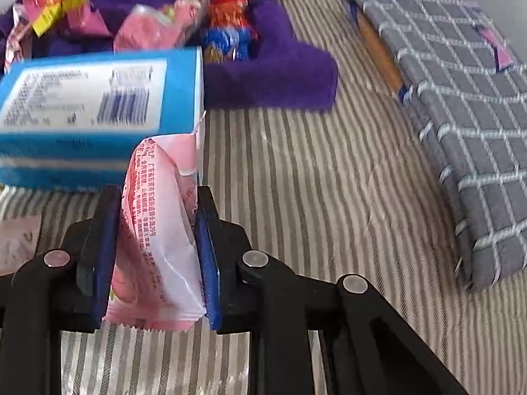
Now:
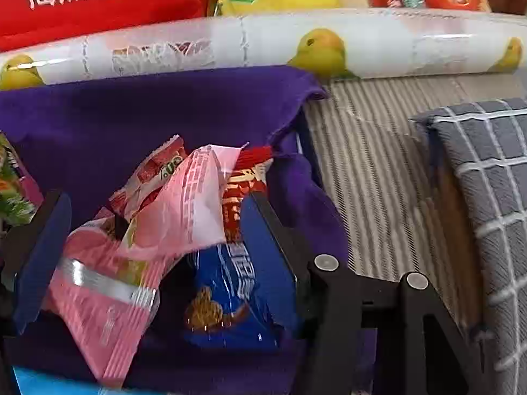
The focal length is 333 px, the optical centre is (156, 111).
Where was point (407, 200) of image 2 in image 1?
[337, 34]
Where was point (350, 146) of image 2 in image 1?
[299, 11]
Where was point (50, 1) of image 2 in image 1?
out of view
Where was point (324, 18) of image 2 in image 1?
out of view
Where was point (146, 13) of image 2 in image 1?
out of view
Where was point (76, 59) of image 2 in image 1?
out of view
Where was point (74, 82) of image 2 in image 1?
out of view
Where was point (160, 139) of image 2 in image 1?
hidden
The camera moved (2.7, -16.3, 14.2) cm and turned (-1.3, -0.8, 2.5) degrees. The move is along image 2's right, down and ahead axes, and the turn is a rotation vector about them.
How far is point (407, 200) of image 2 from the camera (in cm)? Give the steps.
In image 1: (337, 34)
Lens distortion: too large to triangulate
Depth ≈ 17.6 cm
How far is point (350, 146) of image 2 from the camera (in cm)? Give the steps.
In image 1: (299, 11)
Lens distortion: too large to triangulate
Depth ≈ 21.7 cm
